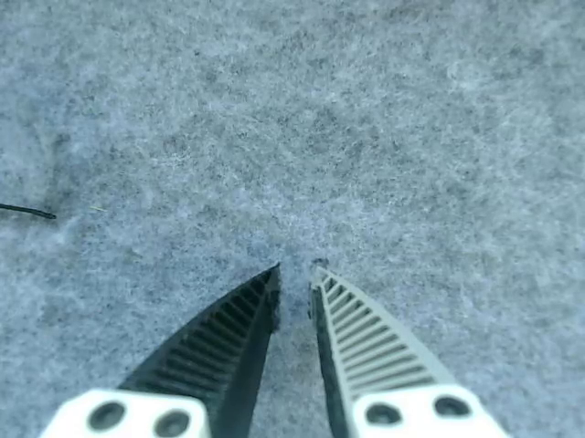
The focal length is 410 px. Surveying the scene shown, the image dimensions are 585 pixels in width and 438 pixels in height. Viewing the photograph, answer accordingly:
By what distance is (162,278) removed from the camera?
0.456ft

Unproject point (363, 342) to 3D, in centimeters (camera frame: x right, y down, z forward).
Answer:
(1.7, 2.9, 9.7)

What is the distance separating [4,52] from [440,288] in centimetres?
17.4

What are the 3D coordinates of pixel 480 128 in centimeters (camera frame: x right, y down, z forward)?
(5.9, -2.8, 13.0)

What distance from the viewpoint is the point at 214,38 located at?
14.1 cm

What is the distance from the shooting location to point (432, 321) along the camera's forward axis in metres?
0.13

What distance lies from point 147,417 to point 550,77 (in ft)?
0.47

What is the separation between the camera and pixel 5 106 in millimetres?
149

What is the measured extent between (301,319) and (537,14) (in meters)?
0.12

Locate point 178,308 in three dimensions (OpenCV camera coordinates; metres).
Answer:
(-0.038, 0.030, 0.138)

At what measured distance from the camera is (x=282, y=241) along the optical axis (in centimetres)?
13.5

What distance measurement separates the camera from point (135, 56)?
14.4cm

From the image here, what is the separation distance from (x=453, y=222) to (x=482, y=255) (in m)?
0.01

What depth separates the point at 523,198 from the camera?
5.01 inches

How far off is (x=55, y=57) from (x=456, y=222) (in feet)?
0.49

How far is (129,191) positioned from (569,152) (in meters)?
0.14

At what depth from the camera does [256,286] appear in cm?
12.1

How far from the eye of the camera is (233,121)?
139mm
